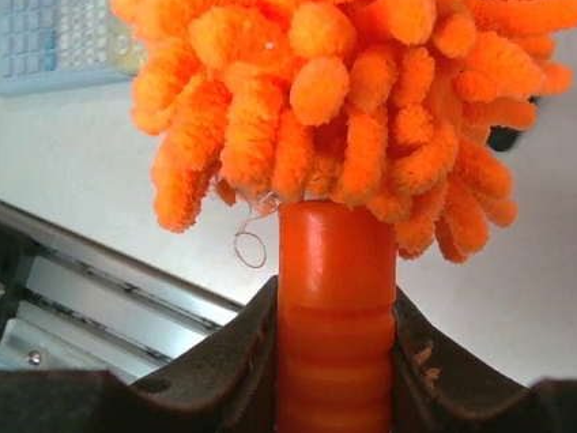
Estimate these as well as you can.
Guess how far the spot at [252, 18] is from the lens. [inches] ~4 in.
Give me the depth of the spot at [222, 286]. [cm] ~31 cm.
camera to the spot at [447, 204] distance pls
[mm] ~107 mm.
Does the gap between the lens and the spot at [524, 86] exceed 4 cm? Yes.
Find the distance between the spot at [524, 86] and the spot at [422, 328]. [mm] ~50 mm.
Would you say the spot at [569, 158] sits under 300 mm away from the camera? Yes.
